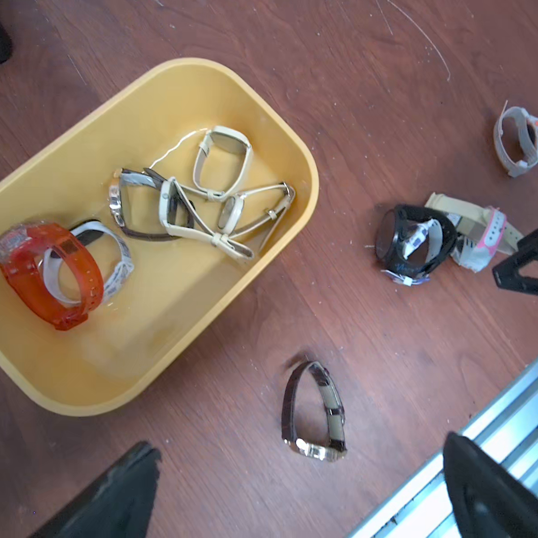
<question>To slide the storage box located at (169, 308) away from the centre of the photo, which side of it should you push on, left or right?</question>
<answer>right</answer>
<question>Suppose two copies of the storage box located at (169, 308) slid sideways at the same speed in opposite directions. Which way, left or right, is the one that exits the photo last going?</question>
<answer>right</answer>
